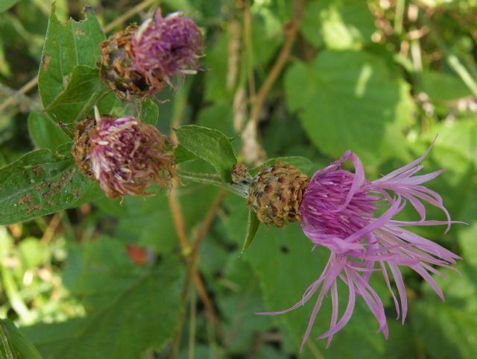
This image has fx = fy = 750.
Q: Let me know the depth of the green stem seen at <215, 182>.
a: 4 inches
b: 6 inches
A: b: 6 inches
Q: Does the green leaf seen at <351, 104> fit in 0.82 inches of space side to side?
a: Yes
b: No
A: b: No
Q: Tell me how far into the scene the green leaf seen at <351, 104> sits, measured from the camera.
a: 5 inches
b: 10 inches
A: b: 10 inches
